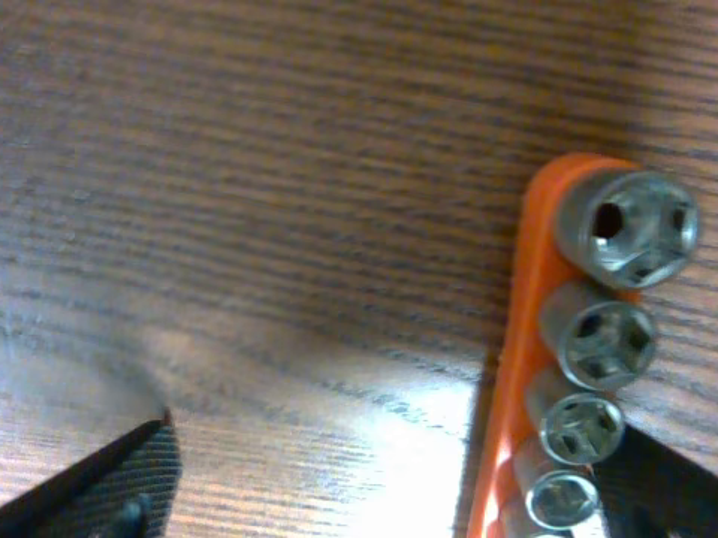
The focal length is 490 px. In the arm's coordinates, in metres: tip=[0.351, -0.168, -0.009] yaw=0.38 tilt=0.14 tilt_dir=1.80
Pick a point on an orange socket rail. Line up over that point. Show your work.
Orange socket rail: at (543, 271)
Where the gripper would land: (380, 439)
Offset right in the picture ≈ 0.025 m
Offset up in the picture ≈ 0.038 m
Picture right, in the arm's axes = (cos(yaw), sin(yaw)) = (cos(0.38), sin(0.38)) = (0.929, 0.371)
Picture up, in the arm's axes = (-sin(yaw), cos(yaw)) = (-0.371, 0.929)
Move = offset right × picture right + offset up × picture up = 0.025 × (0.929, 0.371) + 0.038 × (-0.371, 0.929) = (0.009, 0.045) m
Goal = tip + move = (0.351, -0.168) + (0.009, 0.045) = (0.360, -0.123) m
Distance to move = √(0.009² + 0.045²) = 0.046 m
Lined up before the move (within 0.02 m)? 0.046 ≥ 0.02, so no
